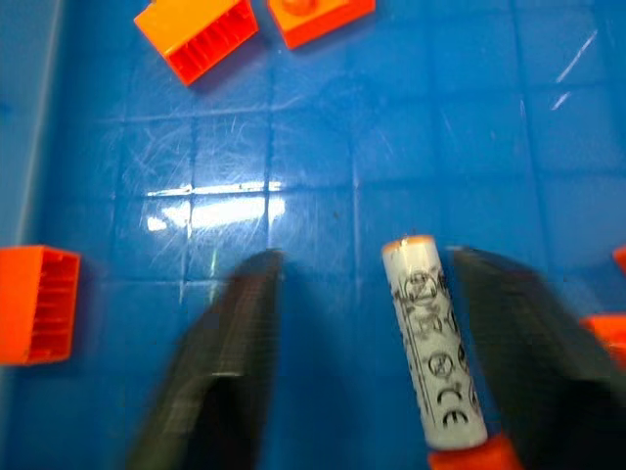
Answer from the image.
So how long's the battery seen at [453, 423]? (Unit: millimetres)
49 mm
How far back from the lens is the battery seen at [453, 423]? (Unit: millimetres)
87 mm
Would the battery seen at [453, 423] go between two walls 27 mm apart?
yes
